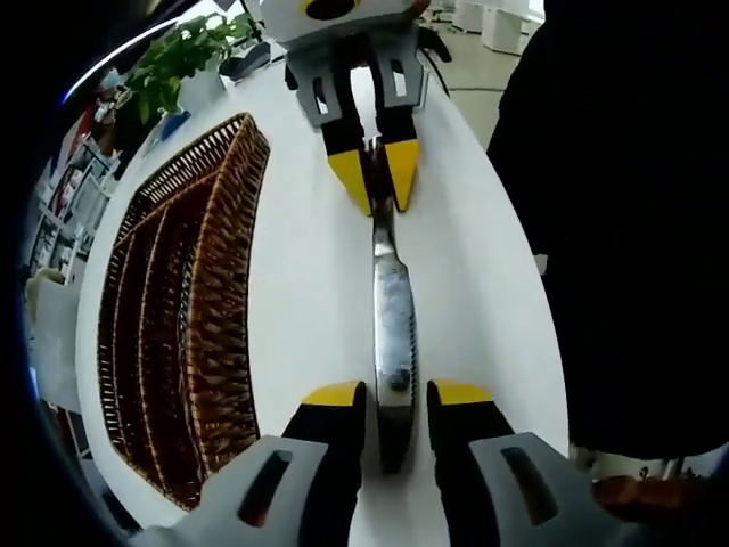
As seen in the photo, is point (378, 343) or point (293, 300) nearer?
point (378, 343)

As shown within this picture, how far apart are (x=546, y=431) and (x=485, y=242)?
129 mm

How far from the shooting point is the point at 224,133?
0.18 meters

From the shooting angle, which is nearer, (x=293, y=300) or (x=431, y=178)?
(x=293, y=300)

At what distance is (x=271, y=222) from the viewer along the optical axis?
0.17 metres

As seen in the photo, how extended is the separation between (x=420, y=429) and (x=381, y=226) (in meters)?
0.12

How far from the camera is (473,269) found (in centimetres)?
14.1

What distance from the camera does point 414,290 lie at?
0.463ft

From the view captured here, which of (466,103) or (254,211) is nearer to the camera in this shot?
(254,211)

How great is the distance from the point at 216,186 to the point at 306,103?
84mm

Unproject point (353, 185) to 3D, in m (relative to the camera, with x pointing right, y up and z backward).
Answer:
(-0.021, 0.061, -0.144)

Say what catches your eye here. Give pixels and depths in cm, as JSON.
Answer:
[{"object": "knife", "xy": [394, 331], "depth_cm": 12.7}]

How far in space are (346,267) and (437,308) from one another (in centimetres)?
6.2

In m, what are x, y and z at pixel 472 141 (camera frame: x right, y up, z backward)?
(0.076, 0.125, -0.181)

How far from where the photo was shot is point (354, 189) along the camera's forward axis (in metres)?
0.15

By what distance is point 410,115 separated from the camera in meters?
0.12

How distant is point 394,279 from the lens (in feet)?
0.45

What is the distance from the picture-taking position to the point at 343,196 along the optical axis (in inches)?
6.77
